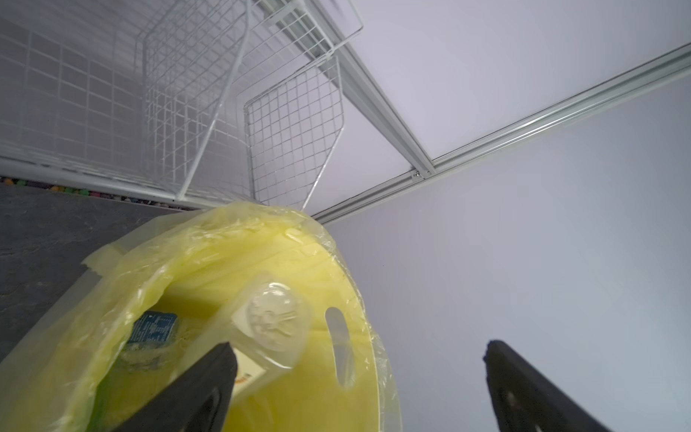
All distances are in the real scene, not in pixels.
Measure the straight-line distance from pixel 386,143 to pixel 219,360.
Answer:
about 18.8 inches
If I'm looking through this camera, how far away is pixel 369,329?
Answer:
about 11.7 inches
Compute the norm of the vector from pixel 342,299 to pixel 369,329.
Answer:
about 1.8 inches
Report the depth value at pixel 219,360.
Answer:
about 3.5 inches
